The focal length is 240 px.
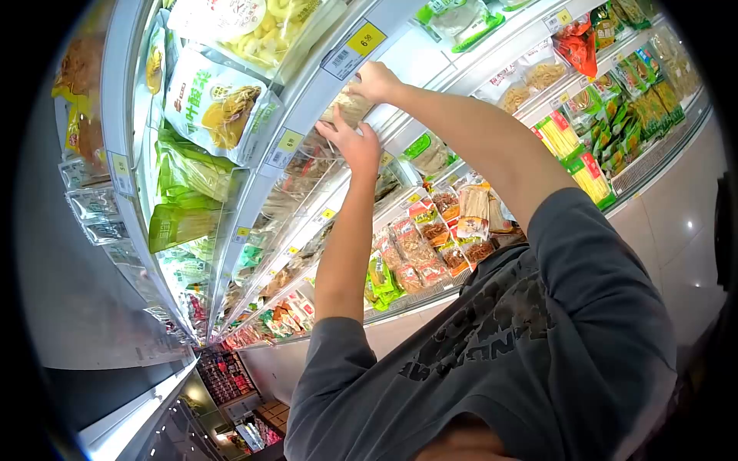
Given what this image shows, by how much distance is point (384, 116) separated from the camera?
1.543 ft

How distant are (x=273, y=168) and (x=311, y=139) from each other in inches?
6.08

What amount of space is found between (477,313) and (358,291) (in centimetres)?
19.6

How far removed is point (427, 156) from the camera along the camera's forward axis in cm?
71.2

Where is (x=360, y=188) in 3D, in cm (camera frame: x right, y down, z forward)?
(-2.3, -7.7, 41.6)

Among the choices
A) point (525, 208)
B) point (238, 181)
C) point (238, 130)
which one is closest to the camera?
point (525, 208)

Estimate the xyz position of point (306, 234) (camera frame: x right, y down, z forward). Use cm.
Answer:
(-22.2, 1.0, 75.8)

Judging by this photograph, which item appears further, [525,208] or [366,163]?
[366,163]

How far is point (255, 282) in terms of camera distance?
1117 mm

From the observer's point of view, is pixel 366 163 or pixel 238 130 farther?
pixel 366 163

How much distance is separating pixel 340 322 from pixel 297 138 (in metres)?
0.272

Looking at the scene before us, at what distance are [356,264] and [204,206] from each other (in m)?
0.322

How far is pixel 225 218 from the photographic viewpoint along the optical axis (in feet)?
1.504

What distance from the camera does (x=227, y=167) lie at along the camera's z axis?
34.0 cm

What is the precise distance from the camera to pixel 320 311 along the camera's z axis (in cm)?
34.7

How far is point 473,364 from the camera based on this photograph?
0.181 m

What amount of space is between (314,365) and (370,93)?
0.426 meters

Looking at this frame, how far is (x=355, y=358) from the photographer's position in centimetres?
27.4

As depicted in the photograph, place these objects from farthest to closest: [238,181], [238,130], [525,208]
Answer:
1. [238,181]
2. [238,130]
3. [525,208]

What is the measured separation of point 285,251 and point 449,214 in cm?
66.5

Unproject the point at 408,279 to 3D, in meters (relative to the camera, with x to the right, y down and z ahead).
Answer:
(0.171, 0.239, 1.126)

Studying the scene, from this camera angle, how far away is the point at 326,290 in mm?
357
